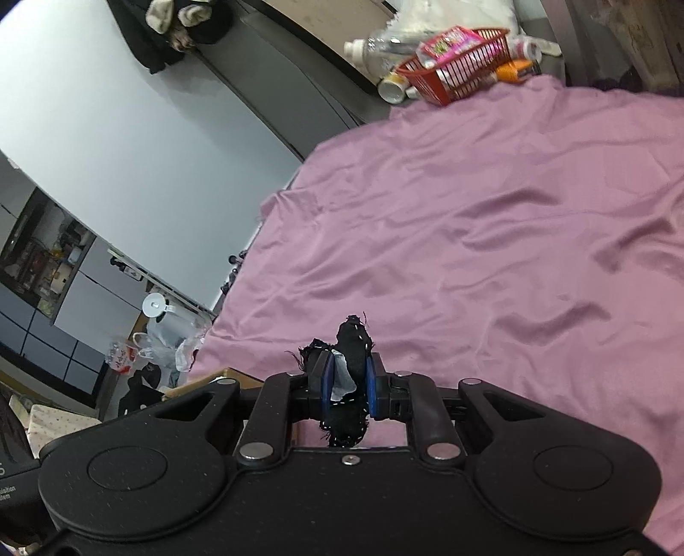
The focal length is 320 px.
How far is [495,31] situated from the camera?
1.291ft

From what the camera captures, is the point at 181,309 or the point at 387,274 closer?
the point at 387,274

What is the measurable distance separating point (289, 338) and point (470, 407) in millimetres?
314

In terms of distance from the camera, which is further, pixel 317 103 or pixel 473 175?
pixel 317 103

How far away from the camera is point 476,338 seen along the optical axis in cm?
23.0

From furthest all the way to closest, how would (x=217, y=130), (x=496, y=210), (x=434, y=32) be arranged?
(x=217, y=130)
(x=434, y=32)
(x=496, y=210)

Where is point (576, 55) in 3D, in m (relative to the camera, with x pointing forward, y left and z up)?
(0.342, -0.394, 0.395)

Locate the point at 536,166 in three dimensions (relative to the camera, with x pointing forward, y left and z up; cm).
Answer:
(26.3, -18.4, 11.4)

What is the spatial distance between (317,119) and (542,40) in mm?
1060

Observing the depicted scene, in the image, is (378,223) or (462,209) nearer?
(462,209)

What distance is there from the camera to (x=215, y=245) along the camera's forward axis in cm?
137.0

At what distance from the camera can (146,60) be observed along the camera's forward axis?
850mm

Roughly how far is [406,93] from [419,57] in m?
0.128

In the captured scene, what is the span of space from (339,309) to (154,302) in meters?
1.248

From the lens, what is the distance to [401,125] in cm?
45.2

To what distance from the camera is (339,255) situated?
38.9cm

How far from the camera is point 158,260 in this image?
118.6 cm

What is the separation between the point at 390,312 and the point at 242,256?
113.2cm

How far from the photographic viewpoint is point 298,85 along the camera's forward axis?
113.0 centimetres

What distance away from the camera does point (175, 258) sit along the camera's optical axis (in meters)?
1.241

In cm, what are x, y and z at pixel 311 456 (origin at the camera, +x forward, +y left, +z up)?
(5.6, 0.8, -3.5)

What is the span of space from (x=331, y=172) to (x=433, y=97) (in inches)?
8.70

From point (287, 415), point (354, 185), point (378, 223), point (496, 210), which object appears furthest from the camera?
point (354, 185)
